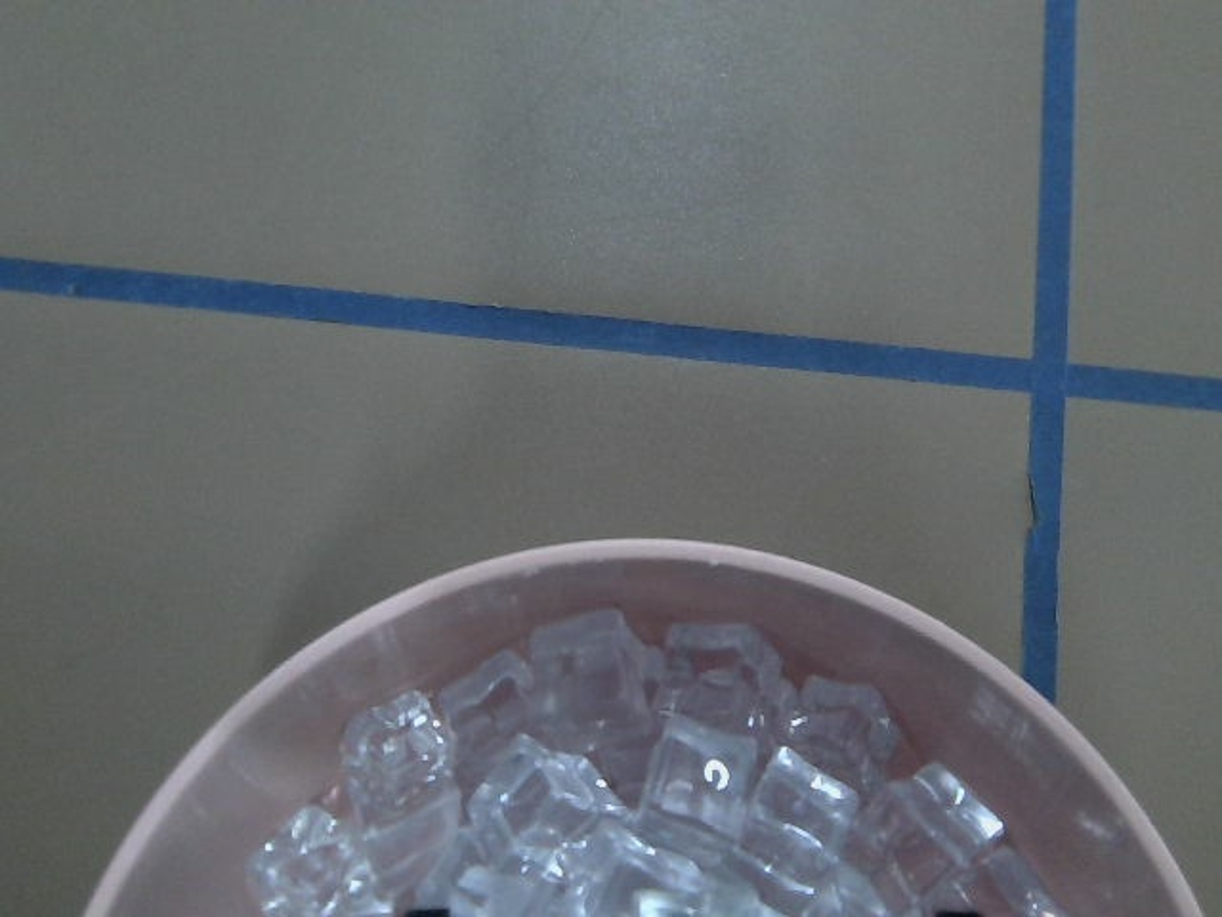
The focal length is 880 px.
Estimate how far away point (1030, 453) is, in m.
0.256
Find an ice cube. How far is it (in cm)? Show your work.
Pixel: (587, 660)
Opposite edges: (535, 686), (642, 676)
Size in the image = sqrt((642 - 535)**2 + (686 - 676)**2) = 107 px
True size ~ 2.4 cm
Depth = focal length * true size / size in the image = 880 * 2.4 / 107 = 19.7 cm
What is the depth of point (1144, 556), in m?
0.252
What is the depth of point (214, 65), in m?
0.272
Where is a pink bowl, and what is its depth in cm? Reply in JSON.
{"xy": [969, 715], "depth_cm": 17.1}
